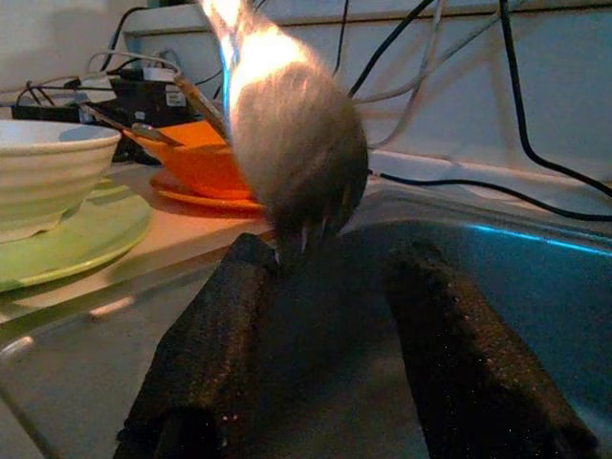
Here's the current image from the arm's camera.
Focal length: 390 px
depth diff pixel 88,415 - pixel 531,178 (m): -0.287
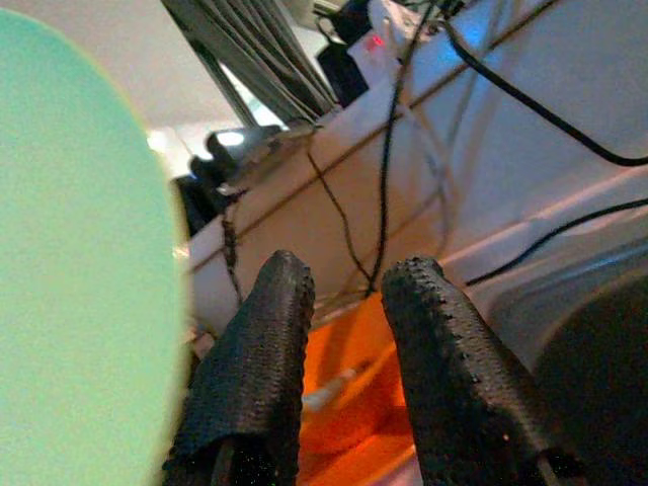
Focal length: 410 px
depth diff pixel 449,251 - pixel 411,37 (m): 0.077
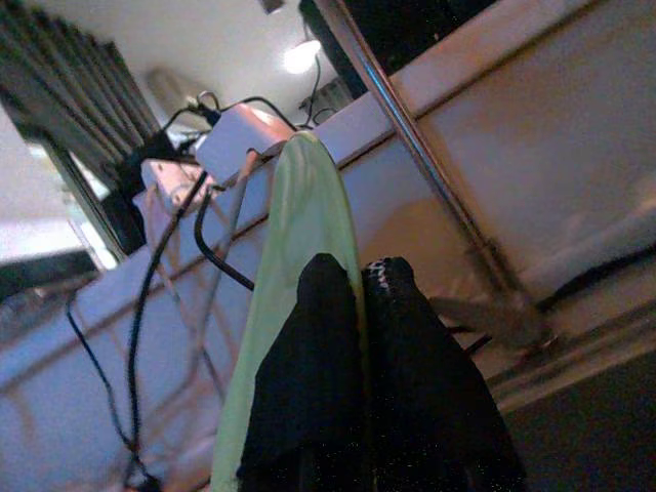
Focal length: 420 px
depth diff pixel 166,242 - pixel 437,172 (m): 0.061
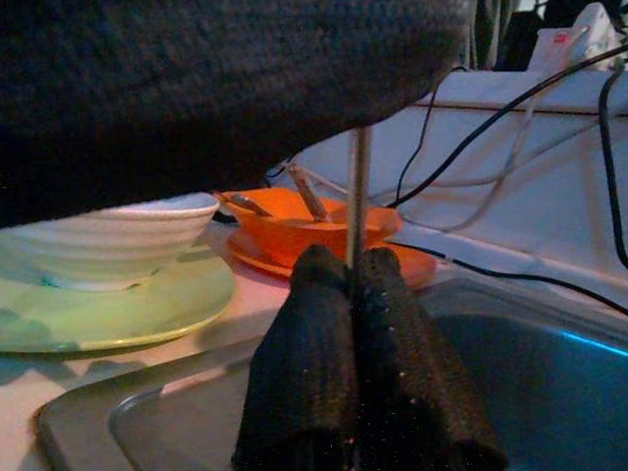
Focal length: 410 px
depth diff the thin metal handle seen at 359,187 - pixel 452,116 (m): -0.426
